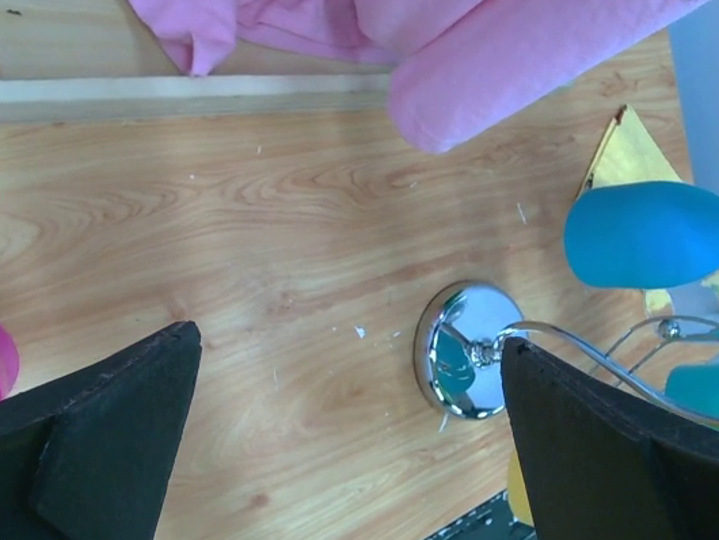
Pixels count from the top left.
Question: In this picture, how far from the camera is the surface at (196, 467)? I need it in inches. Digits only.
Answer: 16.8

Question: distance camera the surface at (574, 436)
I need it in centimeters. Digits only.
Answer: 9.9

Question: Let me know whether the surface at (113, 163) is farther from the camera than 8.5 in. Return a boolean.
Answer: true

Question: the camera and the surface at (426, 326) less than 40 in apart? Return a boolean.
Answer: true

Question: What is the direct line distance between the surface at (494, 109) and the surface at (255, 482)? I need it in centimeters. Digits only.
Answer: 35.2

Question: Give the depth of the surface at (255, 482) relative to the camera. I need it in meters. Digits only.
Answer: 0.451

